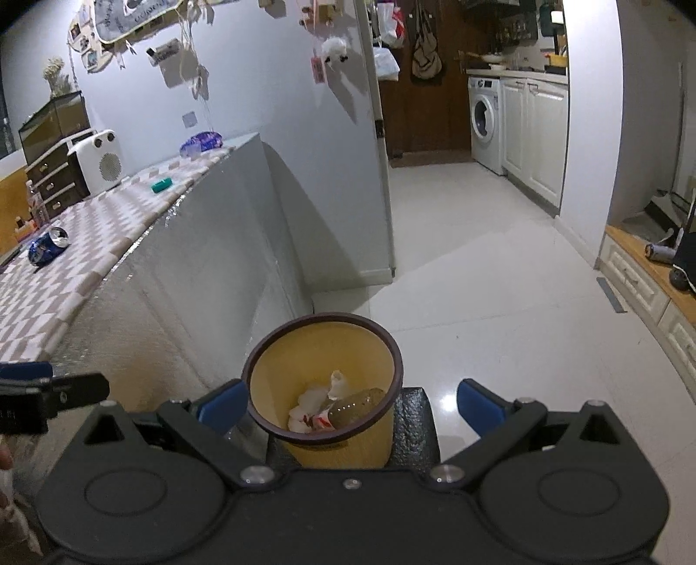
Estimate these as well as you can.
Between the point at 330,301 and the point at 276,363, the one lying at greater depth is the point at 330,301.
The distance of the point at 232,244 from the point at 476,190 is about 2.003 metres.
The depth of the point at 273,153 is 1.096 metres.
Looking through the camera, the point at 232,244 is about 0.704 metres away.
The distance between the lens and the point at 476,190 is 2.171 metres.
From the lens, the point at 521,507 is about 0.042 metres away.
